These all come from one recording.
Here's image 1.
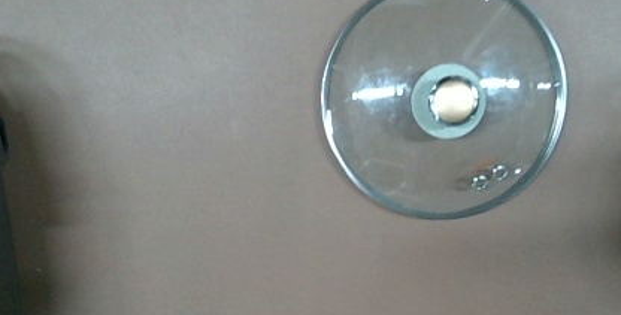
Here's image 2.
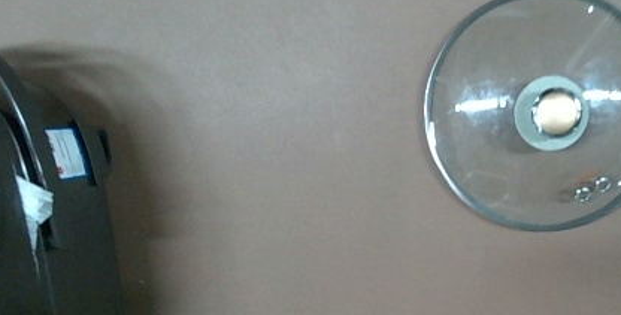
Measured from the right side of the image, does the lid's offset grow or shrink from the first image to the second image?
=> shrink
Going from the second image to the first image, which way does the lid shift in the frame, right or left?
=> left
